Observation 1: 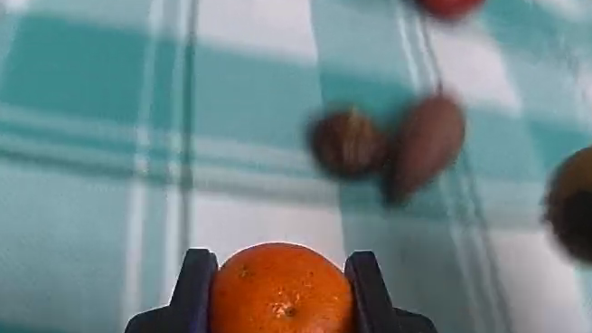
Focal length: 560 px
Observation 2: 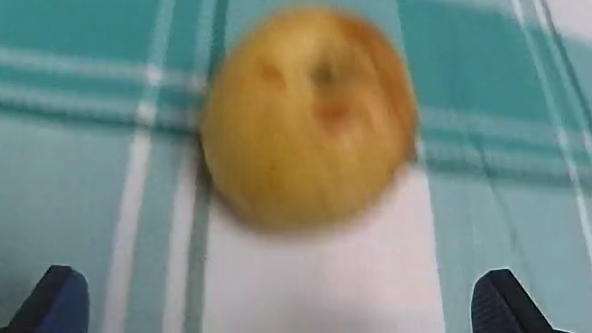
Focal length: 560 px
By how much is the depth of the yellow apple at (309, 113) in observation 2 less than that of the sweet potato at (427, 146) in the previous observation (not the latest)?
5.8 inches.

